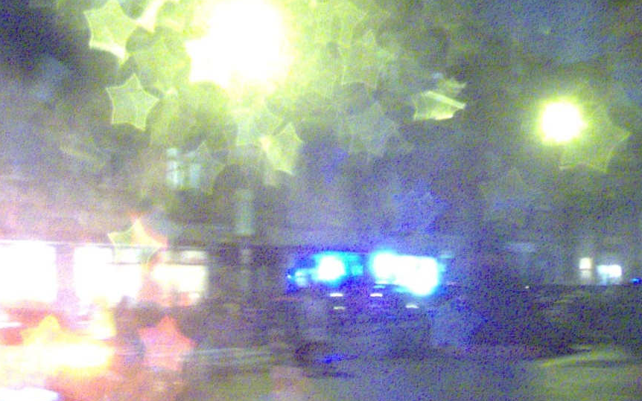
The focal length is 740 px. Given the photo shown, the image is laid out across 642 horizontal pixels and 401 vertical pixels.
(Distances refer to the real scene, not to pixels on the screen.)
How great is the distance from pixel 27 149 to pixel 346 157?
1851cm

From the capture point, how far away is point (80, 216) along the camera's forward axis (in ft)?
84.1

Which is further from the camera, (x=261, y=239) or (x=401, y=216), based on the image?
(x=401, y=216)

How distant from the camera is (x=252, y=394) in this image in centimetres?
1097

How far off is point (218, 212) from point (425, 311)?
966cm

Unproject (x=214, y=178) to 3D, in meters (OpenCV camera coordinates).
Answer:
(-4.57, -0.93, 31.47)

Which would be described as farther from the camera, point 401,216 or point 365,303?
point 401,216

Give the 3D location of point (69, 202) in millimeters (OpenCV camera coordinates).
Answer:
(-8885, 20, 25451)

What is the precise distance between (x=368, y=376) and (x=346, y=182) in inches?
1020

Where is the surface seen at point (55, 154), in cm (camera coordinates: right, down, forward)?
(-929, -163, 2519)

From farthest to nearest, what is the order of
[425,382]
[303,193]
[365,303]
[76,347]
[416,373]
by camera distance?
[303,193]
[365,303]
[416,373]
[425,382]
[76,347]

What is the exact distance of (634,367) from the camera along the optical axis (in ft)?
30.2

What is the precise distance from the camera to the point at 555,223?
59917 millimetres

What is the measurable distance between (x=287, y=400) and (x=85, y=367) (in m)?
4.07

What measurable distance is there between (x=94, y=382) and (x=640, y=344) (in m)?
6.40

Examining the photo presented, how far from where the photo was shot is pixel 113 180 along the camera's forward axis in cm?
2795

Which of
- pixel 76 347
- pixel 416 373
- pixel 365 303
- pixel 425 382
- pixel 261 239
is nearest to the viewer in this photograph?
pixel 76 347

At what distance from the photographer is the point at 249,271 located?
2979 cm

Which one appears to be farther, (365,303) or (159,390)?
(365,303)

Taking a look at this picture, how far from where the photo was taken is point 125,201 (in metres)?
27.6

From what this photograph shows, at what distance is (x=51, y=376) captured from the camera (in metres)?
6.45

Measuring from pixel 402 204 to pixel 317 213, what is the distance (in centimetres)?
777

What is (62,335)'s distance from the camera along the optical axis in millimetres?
6643
